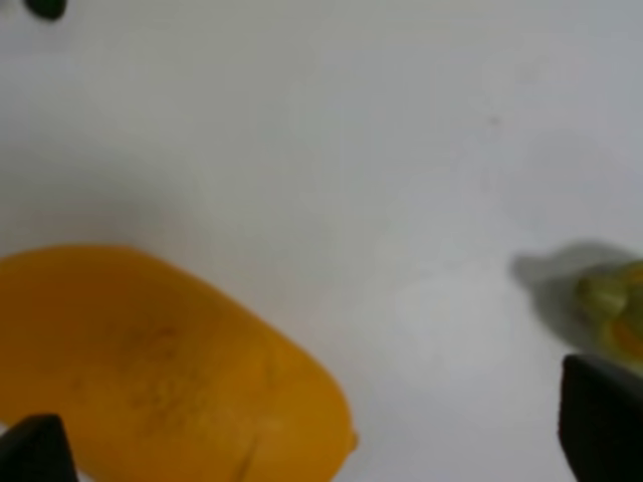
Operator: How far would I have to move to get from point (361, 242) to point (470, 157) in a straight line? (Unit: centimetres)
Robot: 5.6
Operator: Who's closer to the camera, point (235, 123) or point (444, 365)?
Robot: point (235, 123)
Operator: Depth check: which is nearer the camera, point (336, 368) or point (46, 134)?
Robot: point (46, 134)
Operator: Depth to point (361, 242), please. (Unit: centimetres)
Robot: 22.0
